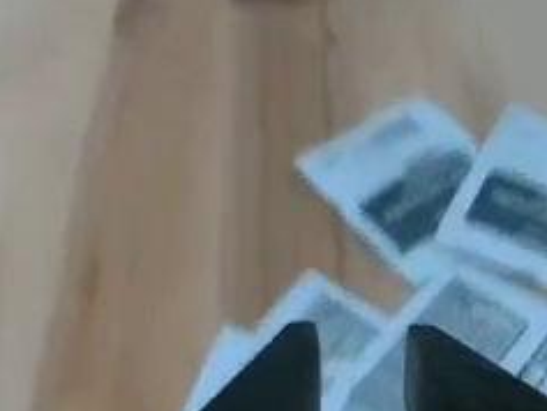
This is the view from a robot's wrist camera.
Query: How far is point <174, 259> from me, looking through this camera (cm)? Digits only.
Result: 20.4
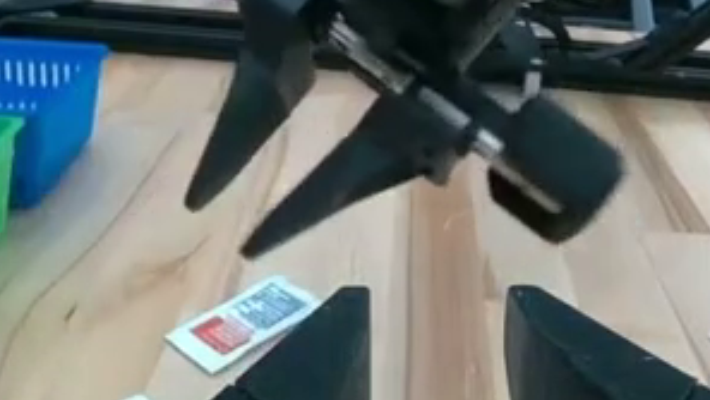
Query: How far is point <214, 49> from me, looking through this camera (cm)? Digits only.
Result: 61.6
